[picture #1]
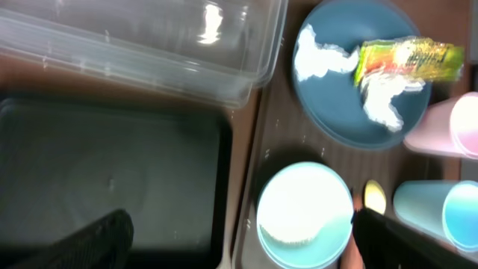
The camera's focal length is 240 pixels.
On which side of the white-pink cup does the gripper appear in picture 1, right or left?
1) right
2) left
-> 2
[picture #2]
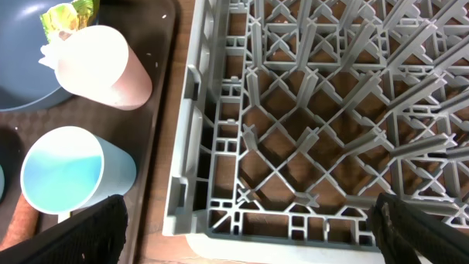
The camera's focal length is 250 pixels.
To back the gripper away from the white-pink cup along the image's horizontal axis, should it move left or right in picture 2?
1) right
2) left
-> 1
